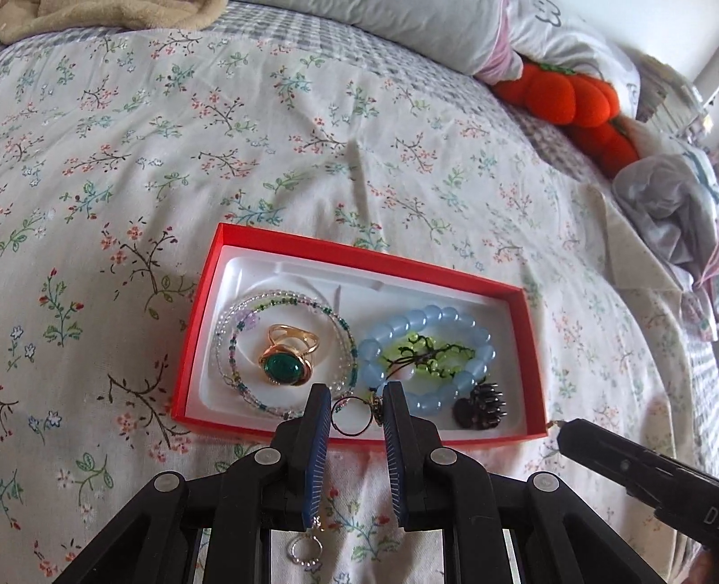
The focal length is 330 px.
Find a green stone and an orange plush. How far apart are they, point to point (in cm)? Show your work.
Green stone: at (283, 368), depth ~ 13.3 cm
Orange plush: at (578, 102), depth ~ 53.2 cm
Offset across the image ~ 72.6 cm
Depth offset = 53.2 - 13.3 = 39.9 cm
Total distance = sqrt(offset across the image**2 + depth offset**2) = sqrt(72.6**2 + 39.9**2) = 82.8 cm
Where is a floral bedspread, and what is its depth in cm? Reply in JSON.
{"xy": [135, 140], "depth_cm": 21.6}
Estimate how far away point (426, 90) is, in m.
0.380
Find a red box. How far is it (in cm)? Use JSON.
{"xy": [248, 238], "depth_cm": 15.3}
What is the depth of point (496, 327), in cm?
18.9
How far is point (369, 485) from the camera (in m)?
0.161
